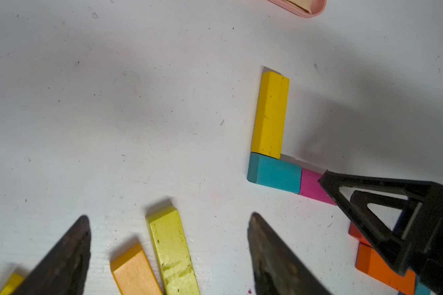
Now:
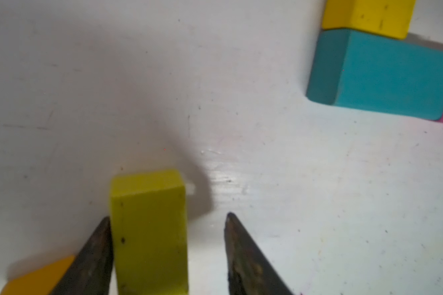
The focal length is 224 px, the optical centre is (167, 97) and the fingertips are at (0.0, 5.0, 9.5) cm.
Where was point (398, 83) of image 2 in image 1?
[279, 176]
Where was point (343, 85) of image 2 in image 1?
[259, 175]
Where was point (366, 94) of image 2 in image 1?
[267, 179]
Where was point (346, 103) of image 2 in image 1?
[261, 183]
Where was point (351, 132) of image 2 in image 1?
[266, 197]
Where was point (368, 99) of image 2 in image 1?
[268, 181]
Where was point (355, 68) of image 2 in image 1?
[262, 168]
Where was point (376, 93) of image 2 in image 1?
[271, 179]
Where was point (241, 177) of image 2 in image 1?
[220, 215]
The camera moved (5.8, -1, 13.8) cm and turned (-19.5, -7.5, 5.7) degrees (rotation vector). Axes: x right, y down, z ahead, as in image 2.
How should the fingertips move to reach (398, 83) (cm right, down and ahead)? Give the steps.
In image 1: (279, 176)
Lens distortion: small
Corrected for the turn = (279, 176) rotated by (19.5, 7.5, -5.7) degrees = (315, 87)
Shift in x = 315 - 398 = -83 px
Pixels from centre = 315 - 167 = 148 px
Depth = (focal length * move right - pixels from centre * move ahead) / shift = (224 * 5.8 - 148 * 13.8) / (-83) = (1299.2 - 2042.4) / (-83) = -743.2 / (-83) = 9.0 cm
Right of the camera = (x - centre x) * depth / focal length = (398 - 167) * 9.0 / 224 = 9.3 cm
Down from the camera = (y - centre y) * depth / focal length = (83 - 97) * 9.0 / 224 = -0.6 cm
Offset = (right, down, depth) - fingertips = (9.3, -0.6, 9.0) - (0.0, 5.0, 9.5) = (9.3, -5.6, -0.5) cm
If I closed now, would that point be between the fingertips? no
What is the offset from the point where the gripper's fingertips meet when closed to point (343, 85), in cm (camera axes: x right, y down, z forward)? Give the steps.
In image 1: (259, 175)
Lens distortion: small
Corrected for the turn = (259, 175) rotated by (19.5, 7.5, -5.7) degrees = (293, 87)
Shift in x = 293 - 343 = -50 px
Pixels from centre = 293 - 167 = 126 px
Depth = (focal length * move right - pixels from centre * move ahead) / shift = (224 * 5.8 - 126 * 13.8) / (-50) = (1299.2 - 1738.8) / (-50) = -439.6 / (-50) = 8.8 cm
Right of the camera = (x - centre x) * depth / focal length = (343 - 167) * 8.8 / 224 = 6.9 cm
Down from the camera = (y - centre y) * depth / focal length = (85 - 97) * 8.8 / 224 = -0.5 cm
Offset = (right, down, depth) - fingertips = (6.9, -0.5, 8.8) - (0.0, 5.0, 9.5) = (6.9, -5.5, -0.7) cm
If I closed now, would that point be between the fingertips? no
